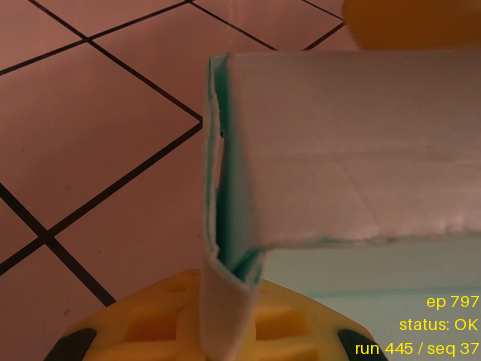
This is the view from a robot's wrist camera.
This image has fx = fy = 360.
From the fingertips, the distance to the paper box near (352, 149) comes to 55mm.
